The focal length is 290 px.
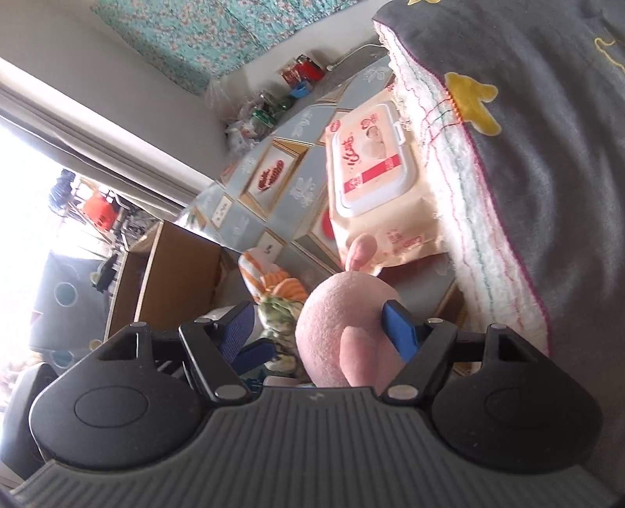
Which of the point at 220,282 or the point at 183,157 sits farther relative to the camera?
the point at 183,157

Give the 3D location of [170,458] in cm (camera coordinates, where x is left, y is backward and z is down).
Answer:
(2.5, -3.5, 3.9)

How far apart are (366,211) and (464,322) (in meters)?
0.120

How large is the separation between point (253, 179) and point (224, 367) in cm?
48.0

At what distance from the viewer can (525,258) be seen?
130 mm

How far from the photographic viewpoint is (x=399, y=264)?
0.769ft

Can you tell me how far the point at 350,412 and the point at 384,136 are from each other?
24.3 cm

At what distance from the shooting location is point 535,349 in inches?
2.60

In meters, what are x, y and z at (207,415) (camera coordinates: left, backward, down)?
(0.023, -0.050, 0.037)

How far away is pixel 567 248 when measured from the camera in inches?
4.55

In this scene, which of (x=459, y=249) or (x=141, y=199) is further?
(x=141, y=199)

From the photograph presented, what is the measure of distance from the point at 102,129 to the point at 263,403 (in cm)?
192.8

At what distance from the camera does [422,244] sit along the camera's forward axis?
22.3 cm

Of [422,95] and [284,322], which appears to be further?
[284,322]

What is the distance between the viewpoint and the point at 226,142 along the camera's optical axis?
193.2 centimetres

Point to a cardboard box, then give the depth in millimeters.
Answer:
(171,273), 434 millimeters

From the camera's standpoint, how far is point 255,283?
317 millimetres

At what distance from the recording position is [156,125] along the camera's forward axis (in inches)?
60.83
